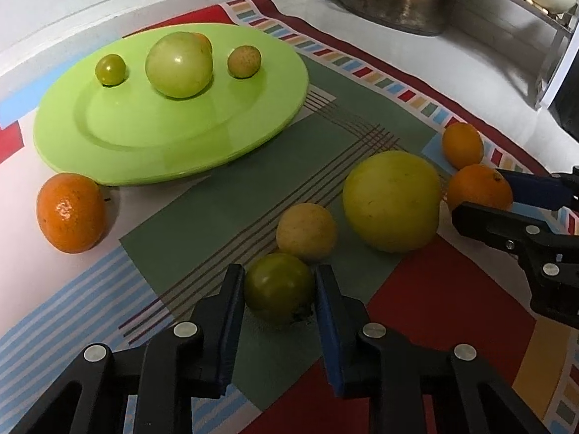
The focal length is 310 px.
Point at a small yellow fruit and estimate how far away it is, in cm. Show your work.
Position in the image: (306, 231)
Edges: (279, 220), (336, 242)
Size in pixels = √((336 − 279)² + (242 − 220)²) = 61 px
True size ≈ 2.8 cm
Distance from the camera = focal length × true size / size in pixels = 310 × 2.8 / 61 = 14.2 cm
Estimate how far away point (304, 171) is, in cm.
18.3
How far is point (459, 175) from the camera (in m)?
0.149
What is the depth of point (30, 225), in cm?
14.3
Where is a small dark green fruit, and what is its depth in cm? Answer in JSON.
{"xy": [279, 294], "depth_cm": 10.4}
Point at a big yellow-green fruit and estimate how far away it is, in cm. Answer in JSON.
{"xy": [391, 200], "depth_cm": 12.3}
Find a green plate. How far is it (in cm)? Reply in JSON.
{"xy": [118, 136], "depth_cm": 18.7}
